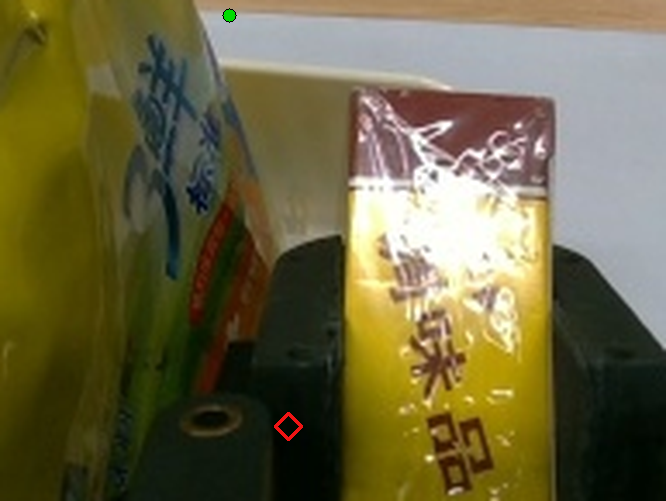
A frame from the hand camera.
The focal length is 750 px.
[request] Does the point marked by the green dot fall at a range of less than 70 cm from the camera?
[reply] yes
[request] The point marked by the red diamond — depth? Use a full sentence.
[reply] The point marked by the red diamond has a depth from the camera of 7.8 cm.
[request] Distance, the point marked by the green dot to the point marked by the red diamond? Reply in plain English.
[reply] Straight-line distance, the point marked by the green dot to the point marked by the red diamond: 27.5 cm.
